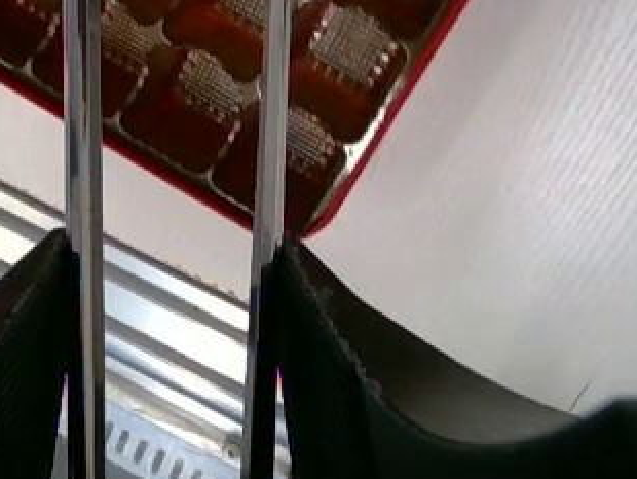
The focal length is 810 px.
**Could you work out the distance between pixel 31,399 and pixel 192,399 (cm)?**
34

**Please report the distance between the lens and pixel 216,420. In cm, please.**
42

**Looking at this photo, what's the depth of pixel 192,399 (cm)?**
42

**dist pixel 375,42 to pixel 216,420 (cm)?**
21

